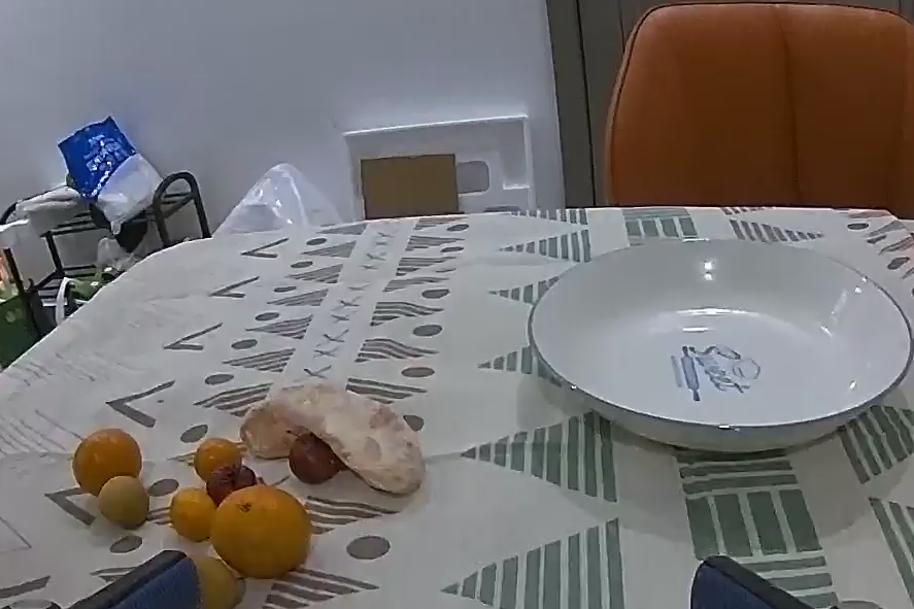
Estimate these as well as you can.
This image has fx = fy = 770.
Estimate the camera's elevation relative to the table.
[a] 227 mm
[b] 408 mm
a
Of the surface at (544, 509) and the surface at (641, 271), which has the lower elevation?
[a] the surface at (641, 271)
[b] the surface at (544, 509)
b
